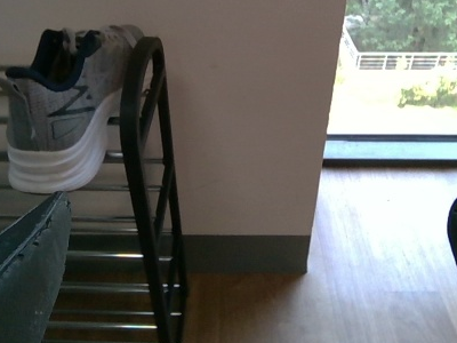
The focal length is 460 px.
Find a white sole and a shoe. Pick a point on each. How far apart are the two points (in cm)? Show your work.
White sole: at (46, 172), depth ≈ 41.1 cm
Shoe: at (64, 97), depth ≈ 39.9 cm
Offset across the image ≈ 7.0 cm
Depth offset = 41.1 - 39.9 = 1.2 cm
Distance = sqrt(offset across the image^2 + depth offset^2) = sqrt(7.0^2 + 1.2^2) = 7.1 cm
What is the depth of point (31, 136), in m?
0.401
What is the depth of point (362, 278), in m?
0.925
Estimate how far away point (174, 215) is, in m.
0.775
